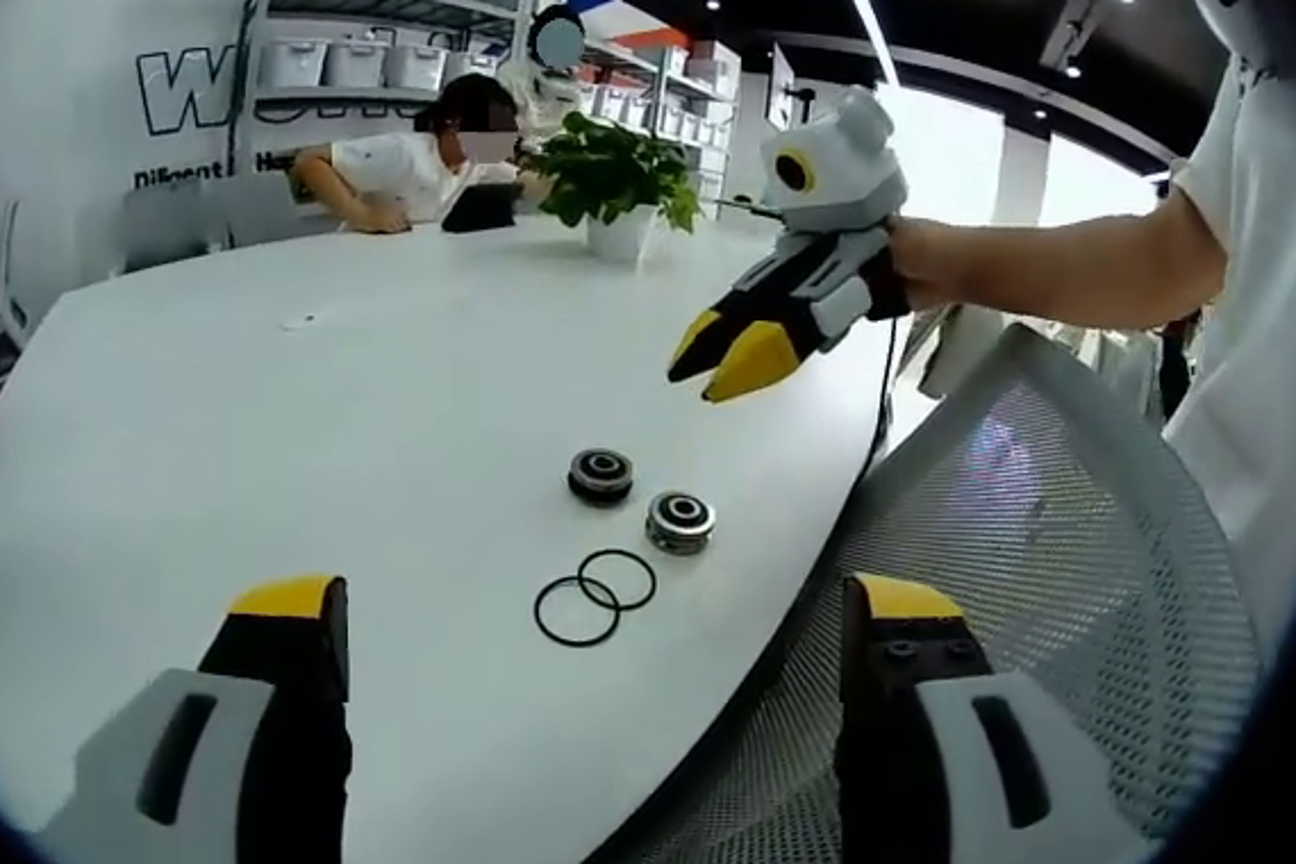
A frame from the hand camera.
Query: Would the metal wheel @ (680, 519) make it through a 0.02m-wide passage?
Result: No.
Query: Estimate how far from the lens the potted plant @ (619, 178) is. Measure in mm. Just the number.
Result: 895
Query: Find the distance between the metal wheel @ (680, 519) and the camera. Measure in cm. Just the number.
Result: 27.5
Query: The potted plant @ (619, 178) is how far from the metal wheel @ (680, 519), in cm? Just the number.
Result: 77.0
